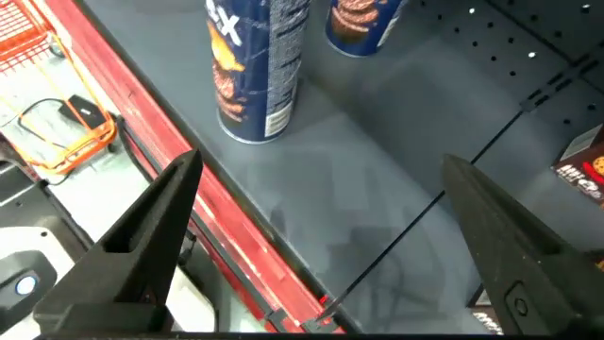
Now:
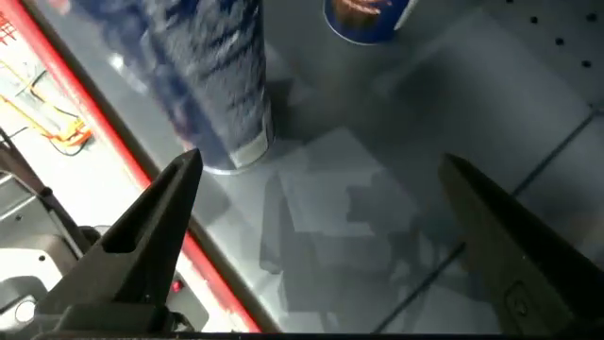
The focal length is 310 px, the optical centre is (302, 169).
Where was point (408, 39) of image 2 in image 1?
[386, 55]
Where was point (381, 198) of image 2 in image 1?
[373, 164]
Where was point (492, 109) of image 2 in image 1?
[451, 105]
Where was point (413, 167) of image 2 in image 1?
[396, 143]
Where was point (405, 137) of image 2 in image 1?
[388, 122]
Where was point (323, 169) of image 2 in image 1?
[327, 142]
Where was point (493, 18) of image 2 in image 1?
[446, 43]
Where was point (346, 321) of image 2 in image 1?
[351, 252]
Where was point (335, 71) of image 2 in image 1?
[333, 75]
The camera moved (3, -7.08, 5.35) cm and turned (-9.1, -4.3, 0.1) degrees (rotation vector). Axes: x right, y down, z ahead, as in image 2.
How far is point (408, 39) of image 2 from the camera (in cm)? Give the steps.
In image 1: (386, 55)
Lens distortion: small
Corrected for the turn = (386, 55) rotated by (9.1, 4.3, -0.1) degrees = (419, -9)
Disparity in y = -9 - 39 = -48 px
Pixels from centre = -9 - 169 = -178 px
Depth = (focal length * move down - pixels from centre * move ahead) / disparity = (310 * (-7.08) - (-178) * 5.35) / (-48) = (-2194.8 - (-952.3)) / (-48) = -1242.5 / (-48) = 25.9 cm
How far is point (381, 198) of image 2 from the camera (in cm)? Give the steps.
In image 1: (373, 164)
Lens distortion: small
Corrected for the turn = (373, 164) rotated by (9.1, 4.3, -0.1) degrees = (399, 113)
Disparity in y = 113 - 198 = -85 px
Pixels from centre = 113 - 169 = -56 px
Depth = (focal length * move down - pixels from centre * move ahead) / disparity = (310 * (-7.08) - (-56) * 5.35) / (-85) = (-2194.8 - (-299.6)) / (-85) = -1895.2 / (-85) = 22.3 cm
